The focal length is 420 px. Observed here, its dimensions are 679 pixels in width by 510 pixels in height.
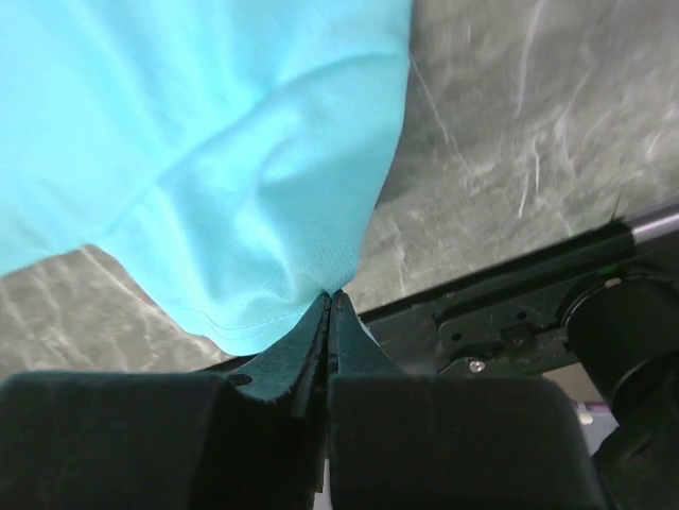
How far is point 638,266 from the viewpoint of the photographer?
222 mm

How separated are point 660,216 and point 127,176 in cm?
28.0

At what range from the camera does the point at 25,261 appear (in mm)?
243

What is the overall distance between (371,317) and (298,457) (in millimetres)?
203

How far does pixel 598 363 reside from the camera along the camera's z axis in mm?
205

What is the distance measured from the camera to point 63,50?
0.182 metres

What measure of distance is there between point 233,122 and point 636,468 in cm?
21.5

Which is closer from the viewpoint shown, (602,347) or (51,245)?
(602,347)

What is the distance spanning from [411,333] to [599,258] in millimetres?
117

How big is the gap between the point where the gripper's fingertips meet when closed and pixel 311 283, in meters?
0.023

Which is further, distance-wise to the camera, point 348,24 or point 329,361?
point 348,24

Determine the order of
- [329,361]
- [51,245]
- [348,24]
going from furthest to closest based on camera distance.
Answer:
[51,245] > [348,24] > [329,361]

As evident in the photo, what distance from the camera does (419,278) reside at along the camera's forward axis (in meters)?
0.246

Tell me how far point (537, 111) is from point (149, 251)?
0.211 meters

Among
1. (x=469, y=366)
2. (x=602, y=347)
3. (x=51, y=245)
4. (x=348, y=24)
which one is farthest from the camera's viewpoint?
(x=469, y=366)

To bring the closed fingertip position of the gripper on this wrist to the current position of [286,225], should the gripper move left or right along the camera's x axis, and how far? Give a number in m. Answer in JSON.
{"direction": "left", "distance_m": 0.020}

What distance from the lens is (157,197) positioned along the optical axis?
21.3cm

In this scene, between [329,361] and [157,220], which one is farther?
[157,220]

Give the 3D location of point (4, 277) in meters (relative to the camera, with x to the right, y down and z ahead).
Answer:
(-0.208, 0.015, 0.250)

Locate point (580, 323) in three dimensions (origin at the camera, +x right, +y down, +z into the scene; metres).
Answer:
(0.126, 0.038, 0.224)

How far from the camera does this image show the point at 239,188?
0.198 meters

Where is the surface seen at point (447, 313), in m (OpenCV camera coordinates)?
(0.060, 0.037, 0.254)

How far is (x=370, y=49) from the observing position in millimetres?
172

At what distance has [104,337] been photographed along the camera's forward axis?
0.274 metres

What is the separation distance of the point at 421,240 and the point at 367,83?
0.092 metres

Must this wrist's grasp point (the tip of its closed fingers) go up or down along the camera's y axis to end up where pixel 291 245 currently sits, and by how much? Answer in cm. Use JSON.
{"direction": "up", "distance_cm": 2.1}

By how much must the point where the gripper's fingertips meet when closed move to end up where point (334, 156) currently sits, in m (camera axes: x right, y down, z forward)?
(0.000, -0.060, 0.031)
